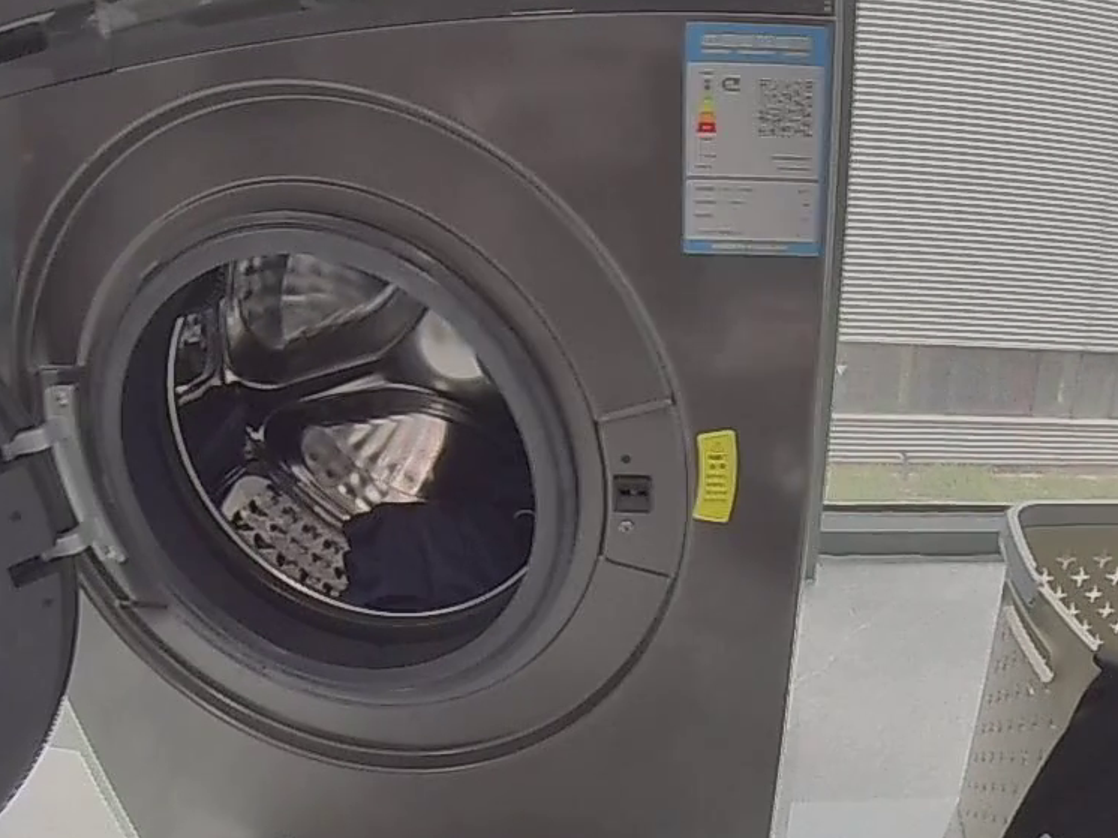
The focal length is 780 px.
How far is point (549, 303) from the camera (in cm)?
39.6
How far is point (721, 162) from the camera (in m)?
0.35
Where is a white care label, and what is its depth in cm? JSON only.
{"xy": [751, 78], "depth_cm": 33.5}
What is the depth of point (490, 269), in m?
0.39
